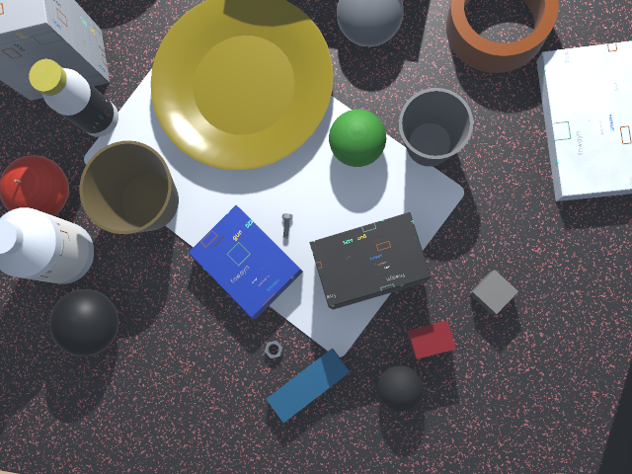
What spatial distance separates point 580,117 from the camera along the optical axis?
2.381ft

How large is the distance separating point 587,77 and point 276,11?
316 mm

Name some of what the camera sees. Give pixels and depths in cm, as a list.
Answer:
- bottle (74, 98): 68.6 cm
- box (27, 39): 66.1 cm
- ball (84, 323): 69.9 cm

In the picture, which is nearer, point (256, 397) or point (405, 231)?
point (405, 231)

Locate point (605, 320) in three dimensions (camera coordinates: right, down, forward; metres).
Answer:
(0.278, 0.080, 0.727)

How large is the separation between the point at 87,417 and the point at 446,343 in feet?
1.214

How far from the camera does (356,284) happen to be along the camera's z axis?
26.42 inches

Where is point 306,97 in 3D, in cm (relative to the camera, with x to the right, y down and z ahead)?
(-1.0, -14.4, 76.4)

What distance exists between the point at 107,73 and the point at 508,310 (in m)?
0.485

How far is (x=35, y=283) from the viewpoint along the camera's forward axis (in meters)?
0.775

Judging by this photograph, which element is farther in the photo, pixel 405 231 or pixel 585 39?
pixel 585 39

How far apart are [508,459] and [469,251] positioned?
202 mm

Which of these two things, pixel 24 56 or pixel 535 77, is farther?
pixel 535 77

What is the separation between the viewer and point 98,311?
0.708 metres

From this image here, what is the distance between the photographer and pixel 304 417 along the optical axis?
73.6 cm

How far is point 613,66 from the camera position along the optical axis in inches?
28.72

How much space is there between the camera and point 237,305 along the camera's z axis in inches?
29.74

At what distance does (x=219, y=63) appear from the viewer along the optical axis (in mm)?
783
